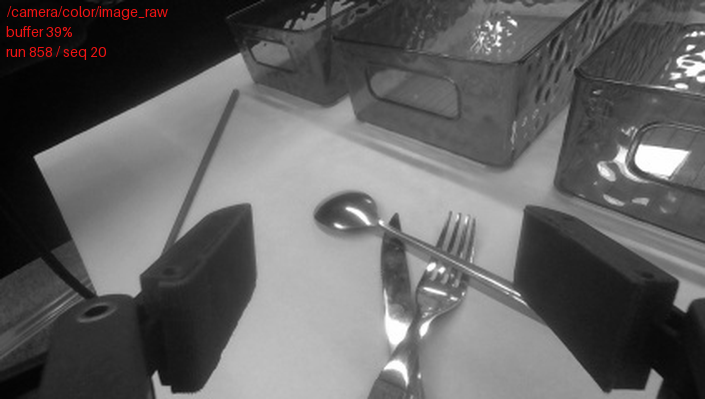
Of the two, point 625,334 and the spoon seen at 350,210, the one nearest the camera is point 625,334.
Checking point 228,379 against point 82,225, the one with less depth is point 228,379.
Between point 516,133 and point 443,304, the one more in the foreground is point 443,304.
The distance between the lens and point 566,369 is 153 mm.
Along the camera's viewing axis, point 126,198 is 321 mm out.
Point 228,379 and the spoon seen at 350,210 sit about 124 mm from each other.
